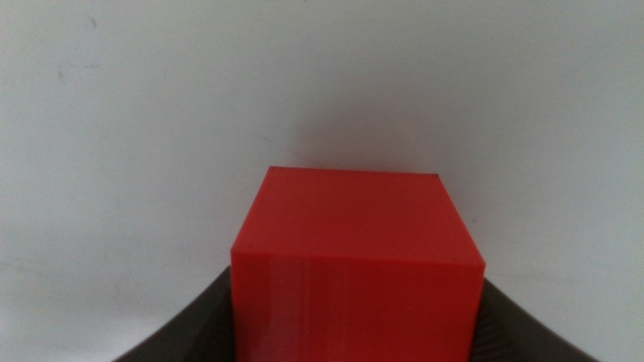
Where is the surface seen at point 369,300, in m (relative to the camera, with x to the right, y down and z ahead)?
(0.010, 0.025, 0.096)

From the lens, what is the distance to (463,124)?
0.483ft

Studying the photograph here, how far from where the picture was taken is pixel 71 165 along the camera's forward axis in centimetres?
15.8

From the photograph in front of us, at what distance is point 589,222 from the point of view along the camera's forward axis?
156mm

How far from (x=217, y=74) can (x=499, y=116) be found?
0.296ft

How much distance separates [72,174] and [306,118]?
0.085 meters

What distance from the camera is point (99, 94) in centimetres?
14.8

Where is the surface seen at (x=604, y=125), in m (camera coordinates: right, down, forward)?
(0.090, -0.017, 0.146)

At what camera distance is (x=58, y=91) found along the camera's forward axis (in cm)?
14.9

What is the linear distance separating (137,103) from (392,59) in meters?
0.083

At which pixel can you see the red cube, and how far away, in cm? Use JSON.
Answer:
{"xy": [354, 263], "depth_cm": 9.3}

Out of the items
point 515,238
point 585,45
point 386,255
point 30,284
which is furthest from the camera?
point 30,284

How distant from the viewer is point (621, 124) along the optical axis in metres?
0.145

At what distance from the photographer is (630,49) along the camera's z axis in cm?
13.8

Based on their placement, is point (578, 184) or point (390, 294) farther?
point (578, 184)

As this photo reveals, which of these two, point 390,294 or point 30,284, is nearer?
point 390,294

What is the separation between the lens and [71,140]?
15.5 cm

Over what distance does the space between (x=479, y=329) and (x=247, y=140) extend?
9.0 centimetres
